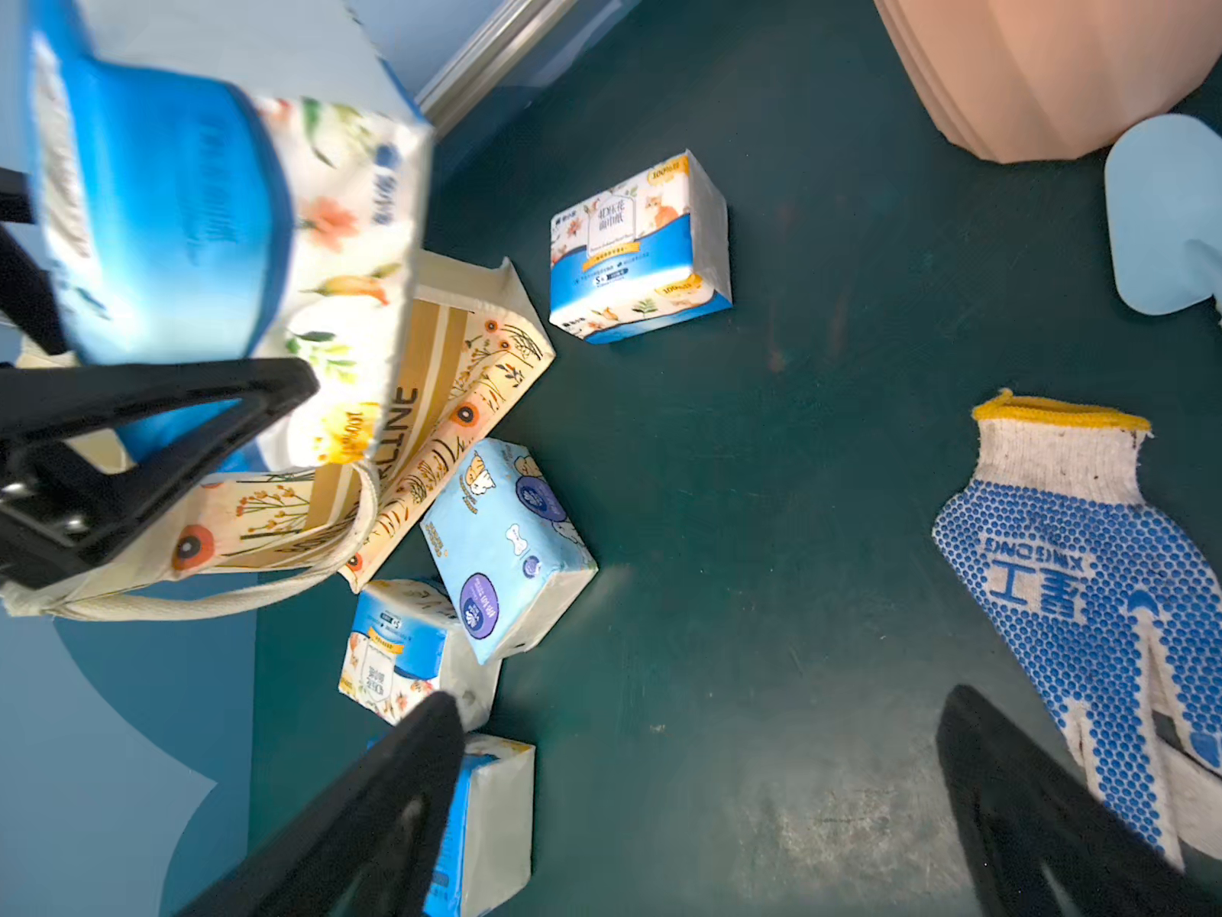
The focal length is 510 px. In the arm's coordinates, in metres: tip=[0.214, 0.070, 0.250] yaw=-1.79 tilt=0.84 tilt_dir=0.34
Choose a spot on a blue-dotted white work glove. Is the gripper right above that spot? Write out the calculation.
Blue-dotted white work glove: pixel (1098, 586)
Where the gripper would land: (904, 617)
Offset right in the picture ≈ 0.091 m
Offset up in the picture ≈ 0.019 m
Picture right, in the arm's axes = (cos(yaw), sin(yaw)) = (cos(-1.79), sin(-1.79)) = (-0.217, -0.976)
Picture up, in the arm's axes = (-sin(yaw), cos(yaw)) = (0.976, -0.217)
Move = offset right · picture right + offset up · picture up = 0.091 · (-0.217, -0.976) + 0.019 · (0.976, -0.217) = (-0.001, -0.093) m
Goal = tip + move = (0.214, 0.070) + (-0.001, -0.093) = (0.213, -0.023) m
Distance to move = √((-0.001)² + (-0.093)²) = 0.093 m
Lined up (within 0.02 m)? 0.093 ≥ 0.02, so no
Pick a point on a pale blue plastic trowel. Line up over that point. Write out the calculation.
Pale blue plastic trowel: pixel (1210, 214)
Where the gripper would land: (904, 617)
Offset right in the picture ≈ 0.156 m
Offset up in the picture ≈ 0.185 m
Picture right, in the arm's axes = (cos(yaw), sin(yaw)) = (cos(-1.79), sin(-1.79)) = (-0.217, -0.976)
Picture up, in the arm's axes = (-sin(yaw), cos(yaw)) = (0.976, -0.217)
Move = offset right · picture right + offset up · picture up = 0.156 · (-0.217, -0.976) + 0.185 · (0.976, -0.217) = (0.147, -0.192) m
Goal = tip + move = (0.214, 0.070) + (0.147, -0.192) = (0.361, -0.122) m
Distance to move = √(0.147² + (-0.192)²) = 0.242 m
Lined up already (within 0.02 m)? 0.242 ≥ 0.02, so no
